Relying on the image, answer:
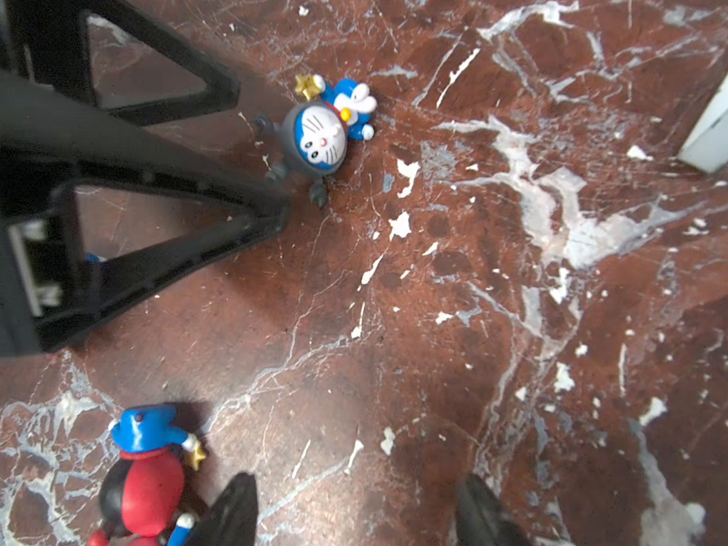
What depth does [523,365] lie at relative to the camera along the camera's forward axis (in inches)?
5.79

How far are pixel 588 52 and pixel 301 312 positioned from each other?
0.531ft

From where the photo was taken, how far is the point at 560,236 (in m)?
0.154

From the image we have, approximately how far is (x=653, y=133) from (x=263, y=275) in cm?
17.0

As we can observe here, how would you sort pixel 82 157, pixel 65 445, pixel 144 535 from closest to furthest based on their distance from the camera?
pixel 82 157, pixel 144 535, pixel 65 445

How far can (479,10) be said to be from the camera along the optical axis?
0.604ft

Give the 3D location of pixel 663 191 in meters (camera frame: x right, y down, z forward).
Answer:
(0.113, -0.029, 0.150)

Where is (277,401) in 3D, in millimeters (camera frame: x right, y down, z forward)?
(-37, 51, 163)

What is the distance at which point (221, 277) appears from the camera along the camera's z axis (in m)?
0.181

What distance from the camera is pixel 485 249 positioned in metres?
0.159

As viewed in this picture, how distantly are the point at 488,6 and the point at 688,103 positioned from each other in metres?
0.092

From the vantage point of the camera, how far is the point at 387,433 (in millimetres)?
151

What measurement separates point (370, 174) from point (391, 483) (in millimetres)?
120

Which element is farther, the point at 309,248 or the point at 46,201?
the point at 309,248

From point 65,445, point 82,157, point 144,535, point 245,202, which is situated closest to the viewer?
point 82,157

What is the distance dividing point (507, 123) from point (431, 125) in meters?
0.032

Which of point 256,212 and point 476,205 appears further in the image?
point 476,205

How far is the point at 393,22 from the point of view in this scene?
193mm

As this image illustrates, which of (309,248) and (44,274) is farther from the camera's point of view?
(309,248)

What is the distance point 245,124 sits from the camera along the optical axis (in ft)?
0.649

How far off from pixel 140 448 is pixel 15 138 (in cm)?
11.8

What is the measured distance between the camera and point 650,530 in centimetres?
12.9

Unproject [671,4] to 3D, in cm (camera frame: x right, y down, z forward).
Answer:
(12.8, -10.5, 16.6)
